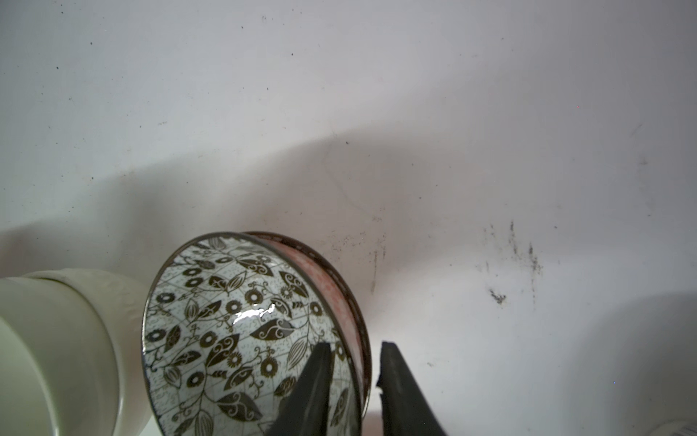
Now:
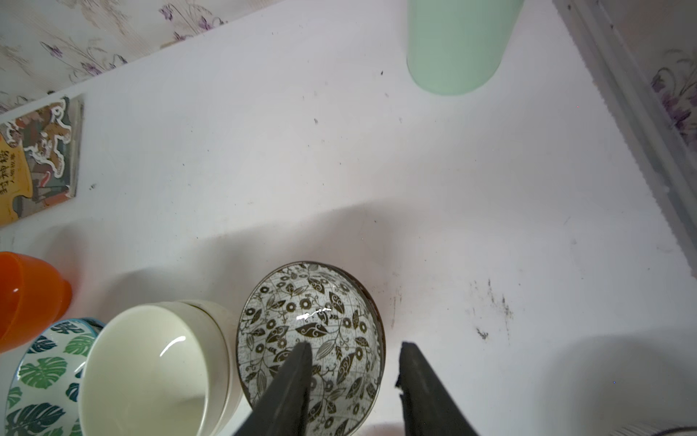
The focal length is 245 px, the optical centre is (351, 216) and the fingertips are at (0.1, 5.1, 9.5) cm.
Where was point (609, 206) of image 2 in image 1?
out of view
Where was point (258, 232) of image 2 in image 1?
[178, 166]
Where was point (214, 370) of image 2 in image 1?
[76, 402]
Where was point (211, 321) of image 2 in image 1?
[88, 307]
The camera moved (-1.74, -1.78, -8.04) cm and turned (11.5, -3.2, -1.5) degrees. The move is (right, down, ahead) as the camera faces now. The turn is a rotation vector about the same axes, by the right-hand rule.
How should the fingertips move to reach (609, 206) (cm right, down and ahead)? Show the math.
Same point in image 1: out of view, so can't triangulate
Depth ~ 22.0 cm
Right of the camera = (x - centre x) * depth / focal length = (609 - 351) * 22.0 / 245 = 23.2 cm
Down from the camera = (y - centre y) * depth / focal length = (206 - 216) * 22.0 / 245 = -0.9 cm
Offset = (right, down, depth) - fingertips = (23.2, -0.9, 22.0) - (0.1, 5.1, 9.5) = (23.1, -6.0, 12.5) cm
Between the fingers? no
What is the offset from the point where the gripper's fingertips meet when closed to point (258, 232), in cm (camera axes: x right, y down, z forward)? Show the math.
Same point in image 1: (178, 166)
Lens distortion: small
Without the rotation = (178, 166) rotated by (-11.5, 3.2, 1.5) degrees = (202, 213)
Disparity in x = 202 - 258 = -56 px
Pixels from centre = 202 - 351 = -149 px
Depth = (focal length * move right - pixels from centre * move ahead) / disparity = (245 * (-1.74) - (-149) * (-8.04)) / (-56) = (-426.3 - 1197.96) / (-56) = -1624.26 / (-56) = 29.0 cm
Right of the camera = (x - centre x) * depth / focal length = (258 - 351) * 29.0 / 245 = -11.0 cm
Down from the camera = (y - centre y) * depth / focal length = (232 - 216) * 29.0 / 245 = 1.9 cm
Offset = (right, down, depth) - fingertips = (-11.0, 1.9, 29.0) - (0.1, 5.1, 9.5) = (-11.1, -3.2, 19.5) cm
Between the fingers? no
